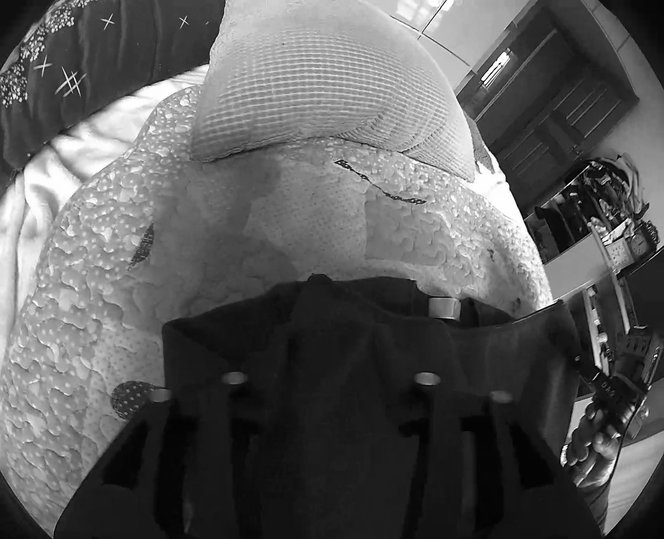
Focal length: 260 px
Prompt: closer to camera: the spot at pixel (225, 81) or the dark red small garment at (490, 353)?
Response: spot at pixel (225, 81)

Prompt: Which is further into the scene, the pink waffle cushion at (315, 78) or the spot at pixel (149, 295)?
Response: pink waffle cushion at (315, 78)

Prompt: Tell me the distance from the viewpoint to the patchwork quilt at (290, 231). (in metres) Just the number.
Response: 0.194

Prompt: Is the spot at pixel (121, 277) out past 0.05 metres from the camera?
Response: Yes.

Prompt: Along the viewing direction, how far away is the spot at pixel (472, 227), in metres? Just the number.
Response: 0.323

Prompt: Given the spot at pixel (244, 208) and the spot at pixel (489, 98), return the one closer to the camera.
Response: spot at pixel (244, 208)

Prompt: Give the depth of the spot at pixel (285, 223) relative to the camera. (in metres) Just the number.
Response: 0.195

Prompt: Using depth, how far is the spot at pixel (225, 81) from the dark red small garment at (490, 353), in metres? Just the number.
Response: 0.329

